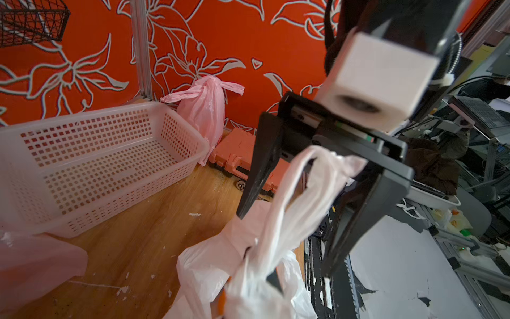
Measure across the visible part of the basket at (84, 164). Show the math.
Physical size ≈ 25.7 cm
Edge pixels: (91, 111), (110, 217)
Apparent size = √((110 − 91)² + (217 − 111)²) = 108 px
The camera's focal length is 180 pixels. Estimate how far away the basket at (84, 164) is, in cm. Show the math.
Depth = focal length × physical size ÷ apparent size = 180 × 25.7 ÷ 108 = 42.8 cm
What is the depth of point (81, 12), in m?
0.472
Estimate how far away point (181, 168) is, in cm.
44.1
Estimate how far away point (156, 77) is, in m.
0.769
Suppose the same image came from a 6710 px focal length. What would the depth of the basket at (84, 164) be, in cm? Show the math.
Depth = focal length × physical size ÷ apparent size = 6710 × 25.7 ÷ 108 = 1596.7 cm
